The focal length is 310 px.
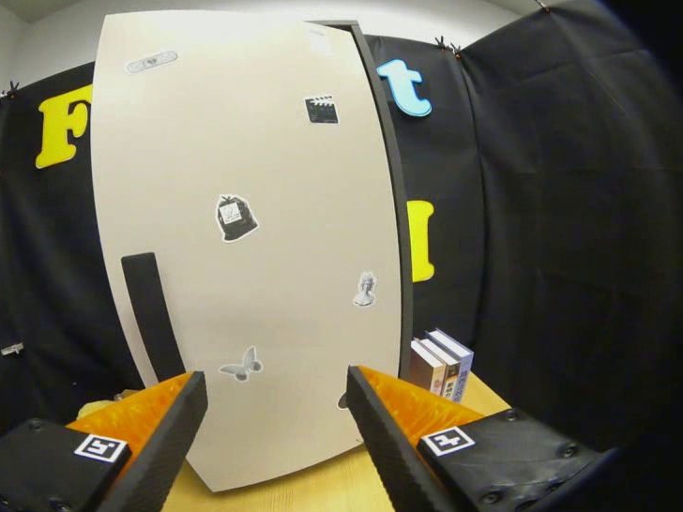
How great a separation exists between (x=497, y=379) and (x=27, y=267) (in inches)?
69.90

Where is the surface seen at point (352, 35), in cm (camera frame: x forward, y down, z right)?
(33.7, -36.2, 4.0)

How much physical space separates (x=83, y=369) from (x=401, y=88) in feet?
5.04

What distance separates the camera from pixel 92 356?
0.66 m

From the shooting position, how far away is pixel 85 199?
606 mm

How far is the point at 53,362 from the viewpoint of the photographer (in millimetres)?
600

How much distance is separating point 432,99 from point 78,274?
1.35m

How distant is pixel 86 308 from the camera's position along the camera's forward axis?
64.1 centimetres

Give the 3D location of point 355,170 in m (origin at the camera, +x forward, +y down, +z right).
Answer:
(0.343, -0.112, 0.019)

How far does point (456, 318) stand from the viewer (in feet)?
3.81

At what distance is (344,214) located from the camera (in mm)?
341

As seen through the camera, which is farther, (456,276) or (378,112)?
(456,276)

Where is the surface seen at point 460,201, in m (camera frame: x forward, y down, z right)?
(1.067, -0.222, 0.447)

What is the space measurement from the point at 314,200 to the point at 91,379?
98.5 cm

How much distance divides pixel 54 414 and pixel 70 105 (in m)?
1.19

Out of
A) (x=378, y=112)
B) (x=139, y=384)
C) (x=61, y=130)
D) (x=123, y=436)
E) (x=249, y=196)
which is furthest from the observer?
(x=139, y=384)

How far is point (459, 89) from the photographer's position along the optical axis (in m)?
1.01

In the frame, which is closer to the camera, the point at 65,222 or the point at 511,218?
the point at 65,222

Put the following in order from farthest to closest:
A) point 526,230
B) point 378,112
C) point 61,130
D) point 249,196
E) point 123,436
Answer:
point 526,230 → point 61,130 → point 378,112 → point 249,196 → point 123,436

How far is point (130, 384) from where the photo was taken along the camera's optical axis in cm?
71.2

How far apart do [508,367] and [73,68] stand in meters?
2.00

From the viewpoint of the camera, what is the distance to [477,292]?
3.794 ft
